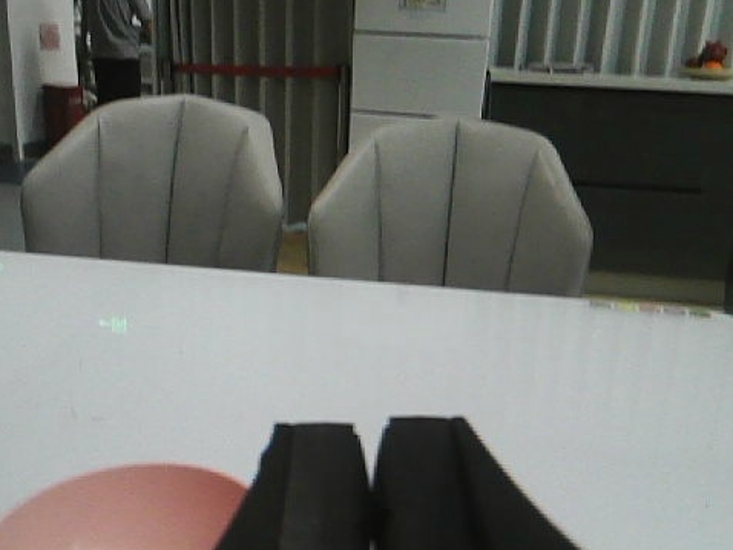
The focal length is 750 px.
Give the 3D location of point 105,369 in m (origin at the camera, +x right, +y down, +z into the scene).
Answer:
(-0.228, 0.083, 0.656)

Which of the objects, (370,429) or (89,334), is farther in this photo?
(89,334)

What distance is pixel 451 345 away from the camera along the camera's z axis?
755 millimetres

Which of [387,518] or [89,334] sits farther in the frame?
[89,334]

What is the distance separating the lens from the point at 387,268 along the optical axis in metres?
1.360

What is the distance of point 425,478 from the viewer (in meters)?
0.102

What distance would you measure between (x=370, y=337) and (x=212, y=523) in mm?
373

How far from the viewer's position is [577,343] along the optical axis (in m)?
0.775

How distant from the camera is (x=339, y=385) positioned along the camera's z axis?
0.654 metres

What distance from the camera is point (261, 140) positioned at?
139.5 centimetres

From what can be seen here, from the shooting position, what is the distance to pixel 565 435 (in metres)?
0.590

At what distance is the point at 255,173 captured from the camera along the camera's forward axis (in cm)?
135.1

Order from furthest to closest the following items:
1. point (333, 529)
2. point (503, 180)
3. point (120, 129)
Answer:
point (120, 129) → point (503, 180) → point (333, 529)

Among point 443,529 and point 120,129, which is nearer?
point 443,529

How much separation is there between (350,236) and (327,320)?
1.698ft

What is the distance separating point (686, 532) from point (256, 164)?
40.50 inches

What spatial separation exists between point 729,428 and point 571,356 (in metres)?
0.161

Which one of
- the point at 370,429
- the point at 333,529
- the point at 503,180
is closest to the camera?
the point at 333,529

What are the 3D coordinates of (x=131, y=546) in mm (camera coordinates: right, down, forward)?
(-126, 145, 405)

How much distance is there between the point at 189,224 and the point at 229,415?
2.948 feet

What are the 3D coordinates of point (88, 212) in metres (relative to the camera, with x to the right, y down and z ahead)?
(-0.518, -0.117, 1.401)

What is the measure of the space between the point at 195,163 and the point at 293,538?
4.583ft

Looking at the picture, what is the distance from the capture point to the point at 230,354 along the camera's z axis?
2.298ft
